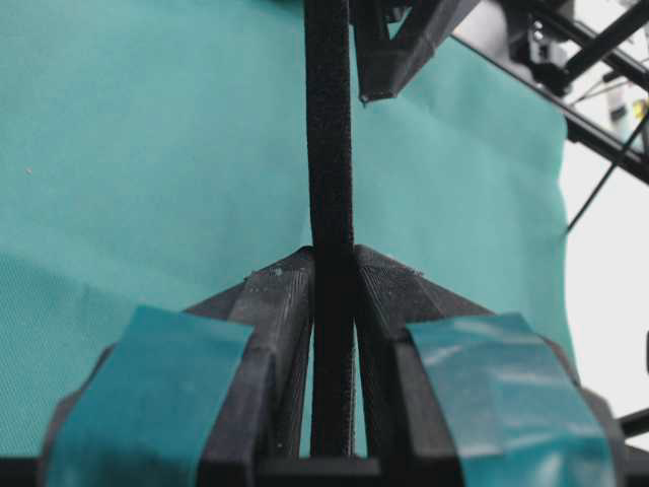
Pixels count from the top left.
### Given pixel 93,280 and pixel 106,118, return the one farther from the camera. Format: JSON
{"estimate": "pixel 106,118"}

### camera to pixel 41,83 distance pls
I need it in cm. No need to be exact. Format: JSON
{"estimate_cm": 40}

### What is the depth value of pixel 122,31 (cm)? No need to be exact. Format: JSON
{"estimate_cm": 46}

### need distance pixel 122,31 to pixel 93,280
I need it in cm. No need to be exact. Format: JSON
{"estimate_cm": 20}

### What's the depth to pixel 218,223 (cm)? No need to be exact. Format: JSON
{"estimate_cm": 42}

